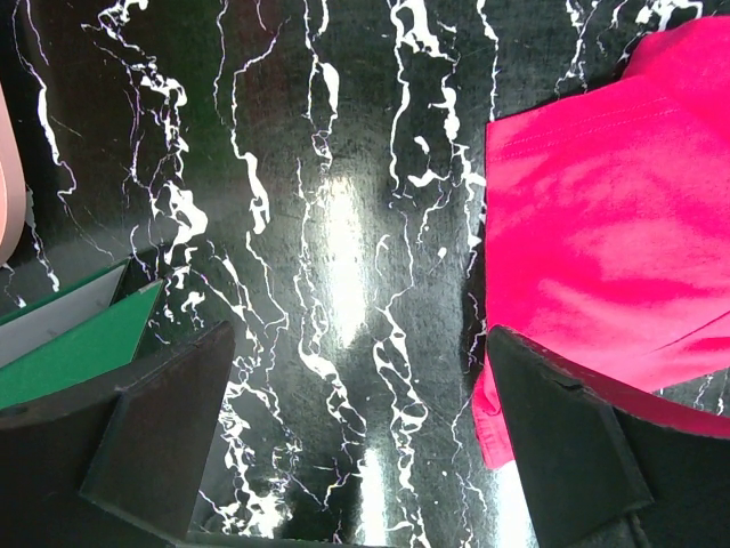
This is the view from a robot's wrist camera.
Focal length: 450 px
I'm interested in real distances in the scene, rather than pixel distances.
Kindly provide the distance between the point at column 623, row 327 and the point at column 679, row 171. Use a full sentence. The distance of the point at column 623, row 327 from the point at column 679, row 171 is about 8.1 centimeters.
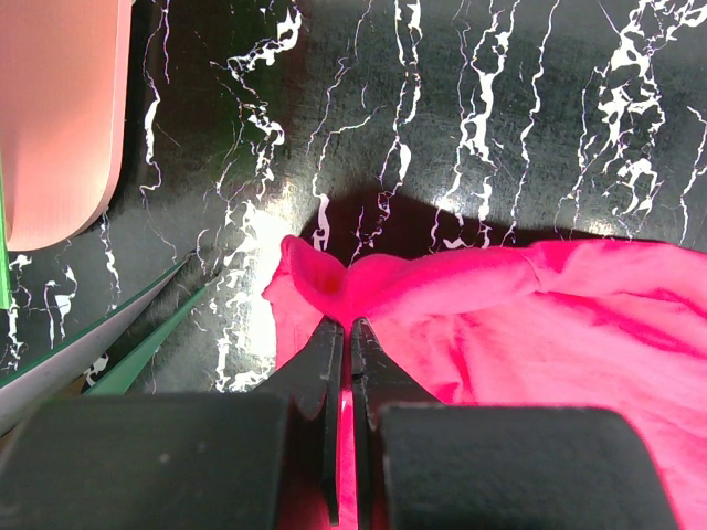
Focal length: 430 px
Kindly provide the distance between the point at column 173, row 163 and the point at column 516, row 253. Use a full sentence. The distance of the point at column 173, row 163 from the point at column 516, row 253 is about 27.1 centimeters.
